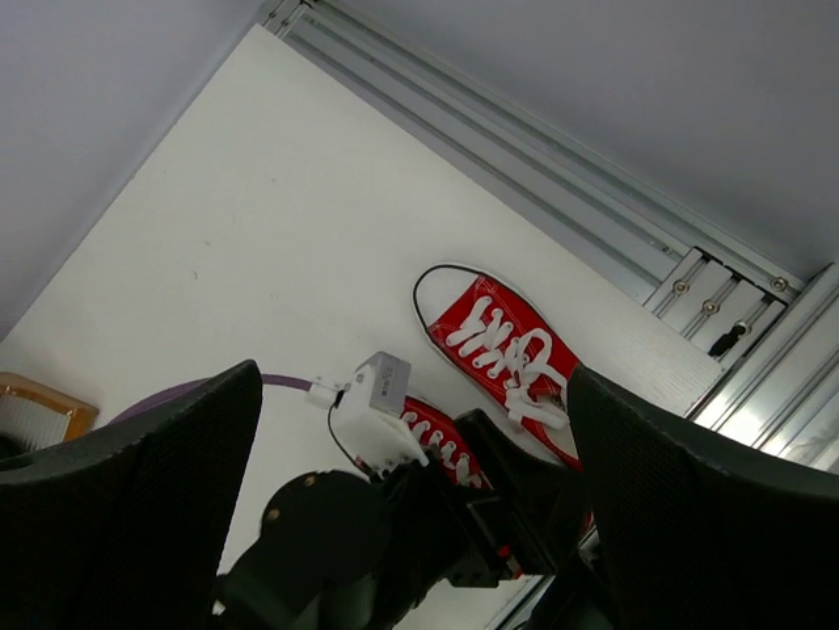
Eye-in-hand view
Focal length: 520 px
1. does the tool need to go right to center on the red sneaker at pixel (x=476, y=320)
yes
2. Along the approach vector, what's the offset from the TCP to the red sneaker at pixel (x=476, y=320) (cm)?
19.8
